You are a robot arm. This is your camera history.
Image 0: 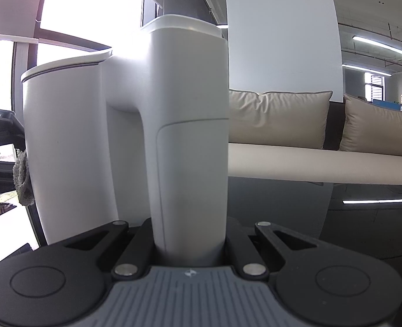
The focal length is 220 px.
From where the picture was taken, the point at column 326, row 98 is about 4 feet away.
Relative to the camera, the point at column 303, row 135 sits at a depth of 4 feet.
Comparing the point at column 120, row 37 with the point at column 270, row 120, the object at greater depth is the point at column 120, row 37.
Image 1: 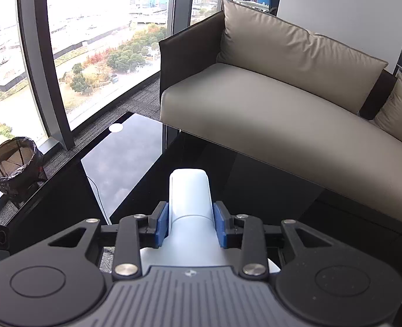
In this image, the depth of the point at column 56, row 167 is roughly 4 feet.
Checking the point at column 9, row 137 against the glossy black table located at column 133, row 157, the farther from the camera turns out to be the point at column 9, row 137.
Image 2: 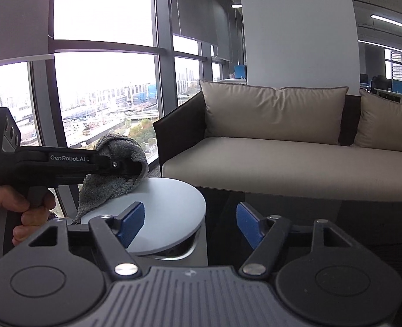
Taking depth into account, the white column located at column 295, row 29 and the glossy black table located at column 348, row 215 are 5 feet apart.
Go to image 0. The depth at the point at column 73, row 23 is 4 feet.
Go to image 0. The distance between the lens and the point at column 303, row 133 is 4 feet.
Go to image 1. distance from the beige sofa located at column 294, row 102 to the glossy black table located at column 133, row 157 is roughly 3 feet
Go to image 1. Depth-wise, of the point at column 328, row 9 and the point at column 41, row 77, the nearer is the point at column 41, row 77.
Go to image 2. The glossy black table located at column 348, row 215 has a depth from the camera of 2 feet.
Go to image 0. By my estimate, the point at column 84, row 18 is 4 feet from the camera.
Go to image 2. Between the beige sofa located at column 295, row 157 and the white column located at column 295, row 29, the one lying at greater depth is the white column.
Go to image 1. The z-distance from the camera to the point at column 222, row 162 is 2 feet.
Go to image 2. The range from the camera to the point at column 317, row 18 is 4 feet.
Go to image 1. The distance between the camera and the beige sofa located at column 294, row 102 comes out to 3 feet.
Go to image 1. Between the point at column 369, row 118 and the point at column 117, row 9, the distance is 6 feet.
